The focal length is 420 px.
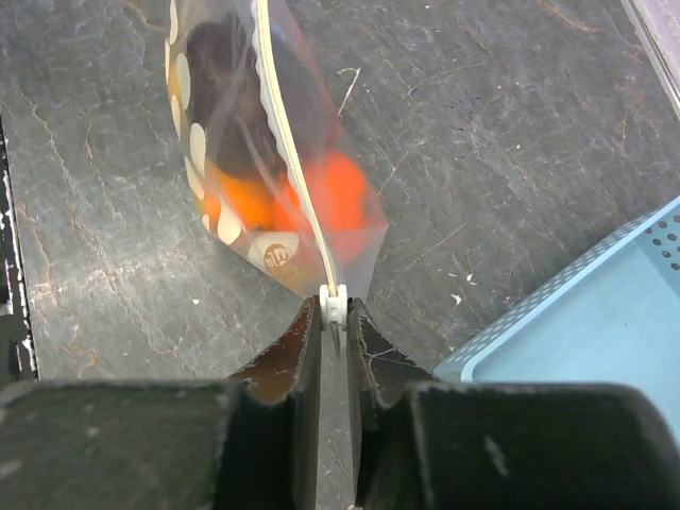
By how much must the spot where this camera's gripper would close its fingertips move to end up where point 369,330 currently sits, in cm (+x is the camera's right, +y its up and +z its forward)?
(1.0, -0.4, -3.4)

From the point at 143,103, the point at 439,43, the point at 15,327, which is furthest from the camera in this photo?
the point at 439,43

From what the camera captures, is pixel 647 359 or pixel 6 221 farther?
pixel 647 359

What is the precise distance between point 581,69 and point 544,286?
0.920ft

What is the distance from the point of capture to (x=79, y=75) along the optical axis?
0.376m

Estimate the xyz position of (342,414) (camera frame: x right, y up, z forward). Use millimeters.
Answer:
(2, -132, 344)

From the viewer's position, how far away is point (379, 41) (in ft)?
1.448

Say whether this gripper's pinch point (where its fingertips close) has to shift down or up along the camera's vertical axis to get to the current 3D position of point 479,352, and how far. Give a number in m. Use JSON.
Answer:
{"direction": "down", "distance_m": 0.051}

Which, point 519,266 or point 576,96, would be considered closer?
point 519,266

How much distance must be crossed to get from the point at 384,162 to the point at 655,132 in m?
0.334

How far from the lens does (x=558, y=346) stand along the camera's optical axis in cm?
38.8

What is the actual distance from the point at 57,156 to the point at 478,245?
1.279ft

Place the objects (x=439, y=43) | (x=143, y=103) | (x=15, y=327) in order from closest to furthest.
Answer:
(x=15, y=327) < (x=143, y=103) < (x=439, y=43)

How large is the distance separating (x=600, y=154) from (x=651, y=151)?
69 mm

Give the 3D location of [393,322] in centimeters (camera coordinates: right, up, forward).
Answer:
(4.8, -5.9, 37.0)

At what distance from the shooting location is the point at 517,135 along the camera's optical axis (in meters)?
0.442

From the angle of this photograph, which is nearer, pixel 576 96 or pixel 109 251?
pixel 109 251

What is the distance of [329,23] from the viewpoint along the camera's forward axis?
0.436 meters

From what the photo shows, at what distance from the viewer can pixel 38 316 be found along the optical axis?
32.3cm

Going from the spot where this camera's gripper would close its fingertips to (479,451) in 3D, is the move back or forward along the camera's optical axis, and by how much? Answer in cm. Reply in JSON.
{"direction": "back", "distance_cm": 11.5}

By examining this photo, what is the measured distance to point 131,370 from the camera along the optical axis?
0.325m

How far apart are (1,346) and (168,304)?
12.3cm

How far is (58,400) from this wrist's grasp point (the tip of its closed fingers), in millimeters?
118

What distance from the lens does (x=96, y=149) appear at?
36.3 centimetres

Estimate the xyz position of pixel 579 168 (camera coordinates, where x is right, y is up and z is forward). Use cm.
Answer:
(26.0, 9.5, 44.6)

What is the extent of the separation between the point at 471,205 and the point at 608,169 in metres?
0.175

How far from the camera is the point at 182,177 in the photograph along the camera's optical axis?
369 millimetres
